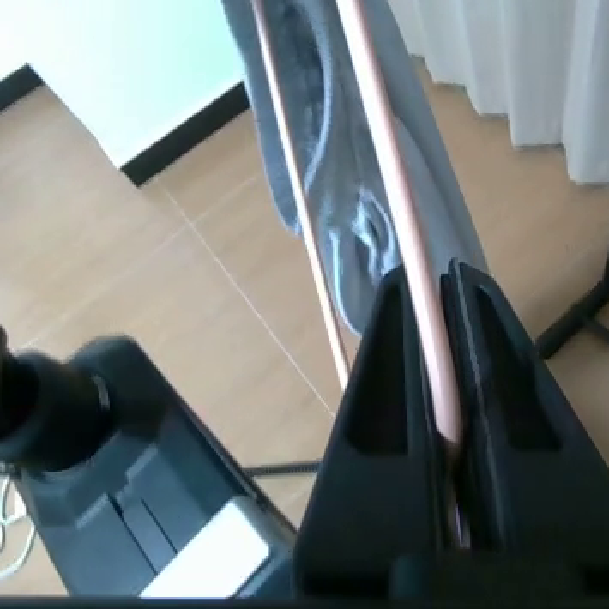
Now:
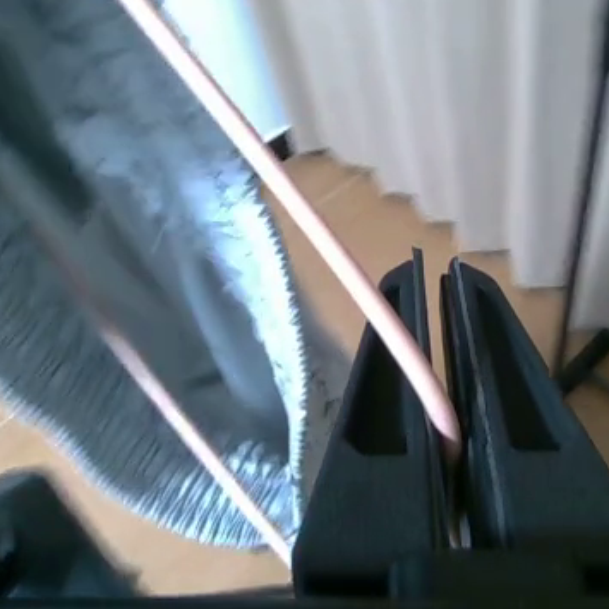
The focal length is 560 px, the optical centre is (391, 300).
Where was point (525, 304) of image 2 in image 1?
[580, 200]
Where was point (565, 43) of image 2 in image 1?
out of view
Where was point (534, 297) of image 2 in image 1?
[590, 192]
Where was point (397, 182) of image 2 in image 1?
[451, 69]
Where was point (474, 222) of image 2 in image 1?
[527, 115]
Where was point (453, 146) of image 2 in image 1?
[514, 27]
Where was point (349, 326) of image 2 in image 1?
hidden
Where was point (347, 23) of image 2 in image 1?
out of view
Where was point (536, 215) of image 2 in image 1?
[599, 103]
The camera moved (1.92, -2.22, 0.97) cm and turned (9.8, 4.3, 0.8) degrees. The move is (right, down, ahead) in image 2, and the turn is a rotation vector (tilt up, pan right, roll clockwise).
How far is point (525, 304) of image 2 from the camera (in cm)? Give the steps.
Same point in image 1: (580, 200)
Lens distortion: small
With the camera's turn undone = (580, 200) rotated by (-9.8, -4.3, -0.8) degrees = (531, 296)
Shift in y = 296 - 304 = -8 px, too small to triangulate
Depth by eye ≈ 126.9 cm
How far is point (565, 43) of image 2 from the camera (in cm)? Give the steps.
Same point in image 1: out of view, so can't triangulate
Depth by eye ≈ 79.6 cm
